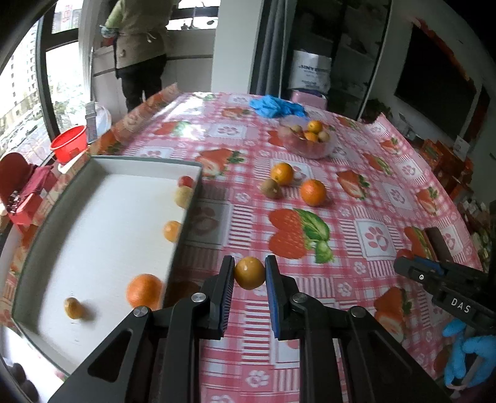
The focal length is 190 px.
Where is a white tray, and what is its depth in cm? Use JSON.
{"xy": [102, 235], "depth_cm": 18.3}
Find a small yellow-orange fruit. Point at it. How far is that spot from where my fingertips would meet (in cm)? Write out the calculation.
Where the fingertips would meet: at (249, 261), depth ≈ 13.1 cm
Small yellow-orange fruit: at (250, 272), depth ≈ 10.6 cm
Ahead = object depth - fingertip depth = 10.6 - 13.1 = -2.5 cm
Right of the fingertips ≈ 0.0 cm
Down from the fingertips ≈ 0.0 cm
Total distance = √(ahead² + right² + down²) = √((-2.5)² + 0.0² + 0.0²) = 2.5 cm
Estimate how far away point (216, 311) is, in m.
0.07
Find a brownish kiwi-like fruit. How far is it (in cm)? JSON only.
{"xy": [270, 188], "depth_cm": 25.1}
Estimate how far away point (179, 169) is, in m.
0.25
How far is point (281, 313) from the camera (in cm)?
7.1
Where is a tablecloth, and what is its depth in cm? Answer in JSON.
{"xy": [341, 192], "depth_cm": 29.8}
